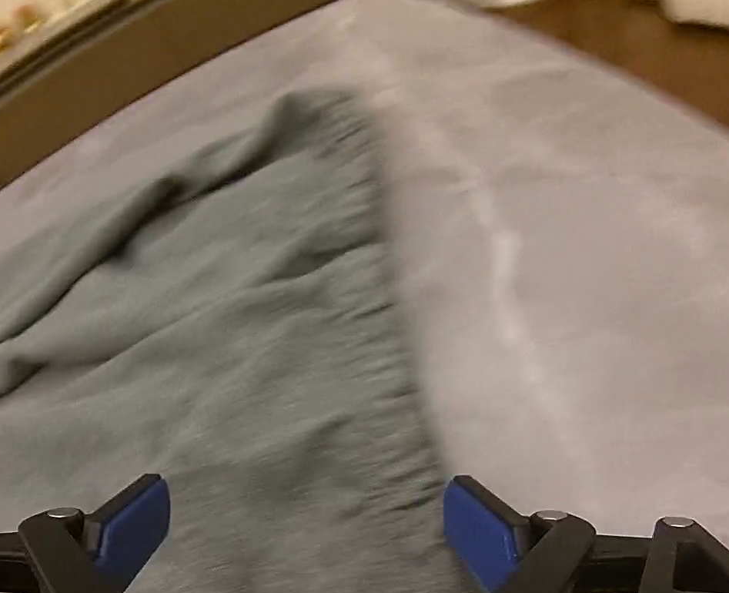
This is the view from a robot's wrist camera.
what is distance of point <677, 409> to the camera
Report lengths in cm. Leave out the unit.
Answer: 17.4
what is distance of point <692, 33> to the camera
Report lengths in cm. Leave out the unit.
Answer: 133.2
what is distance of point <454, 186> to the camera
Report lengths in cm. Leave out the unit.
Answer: 28.2
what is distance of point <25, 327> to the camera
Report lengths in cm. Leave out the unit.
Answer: 29.7
